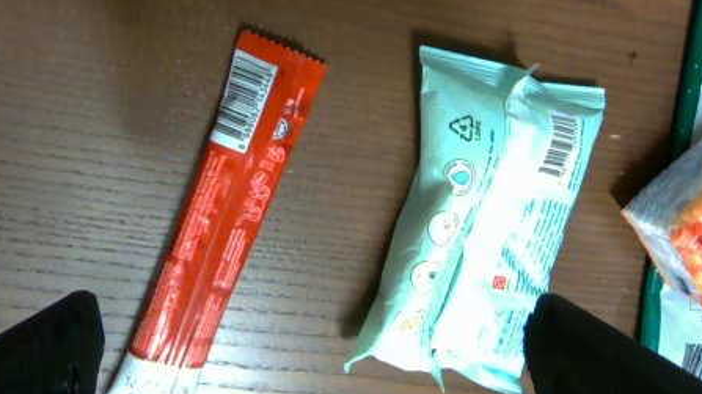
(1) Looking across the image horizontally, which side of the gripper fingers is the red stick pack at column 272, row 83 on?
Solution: left
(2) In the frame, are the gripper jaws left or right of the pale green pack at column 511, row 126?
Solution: left
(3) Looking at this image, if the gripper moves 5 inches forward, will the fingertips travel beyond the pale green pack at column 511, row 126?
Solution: yes
